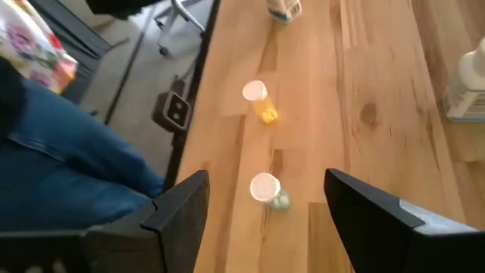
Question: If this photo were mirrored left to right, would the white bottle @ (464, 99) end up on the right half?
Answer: no

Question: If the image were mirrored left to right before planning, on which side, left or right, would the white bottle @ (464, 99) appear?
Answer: left

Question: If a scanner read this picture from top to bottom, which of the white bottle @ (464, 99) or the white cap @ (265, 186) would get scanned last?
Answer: the white cap

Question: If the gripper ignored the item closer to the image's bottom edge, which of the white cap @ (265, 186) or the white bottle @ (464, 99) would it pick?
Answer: the white bottle

